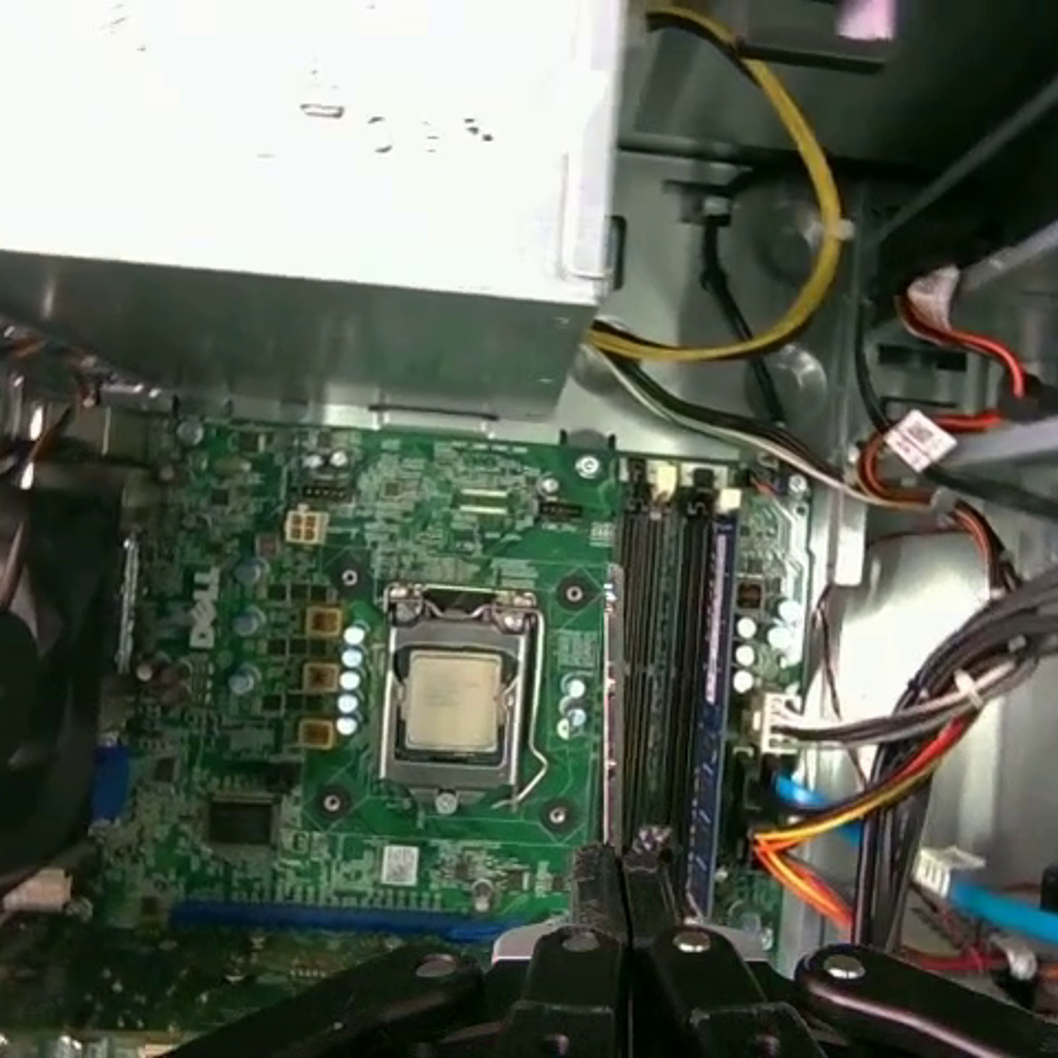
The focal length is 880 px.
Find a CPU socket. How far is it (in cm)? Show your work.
Location: (463, 644)
Endpoints: (458, 794), (463, 589)
Apparent span = √((463 − 458)² + (794 − 589)²) = 205 px
Real span ≈ 6.8 cm
Depth = focal length × real span / apparent span = 880 × 6.8 / 205 = 29.2 cm
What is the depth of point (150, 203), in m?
0.15
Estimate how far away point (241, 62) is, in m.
0.15
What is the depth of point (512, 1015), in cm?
9.2
